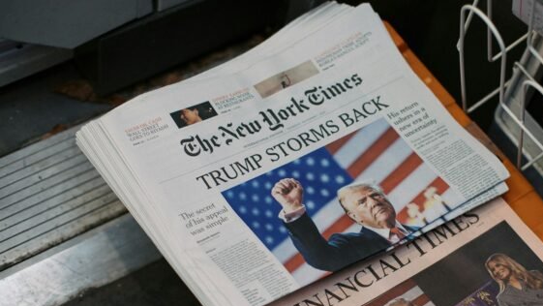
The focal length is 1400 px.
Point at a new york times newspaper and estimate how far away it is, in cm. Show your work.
Position in the image: (295, 166)
Edges: (124, 198), (467, 134)
Apparent size = √((467 - 124)² + (198 - 134)²) = 349 px
Real size ≈ 31.0 cm
Distance = focal length · real size / apparent size = 1400 · 31.0 / 349 = 124.4 cm
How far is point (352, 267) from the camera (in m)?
1.222
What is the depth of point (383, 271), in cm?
122.8
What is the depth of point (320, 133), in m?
1.264
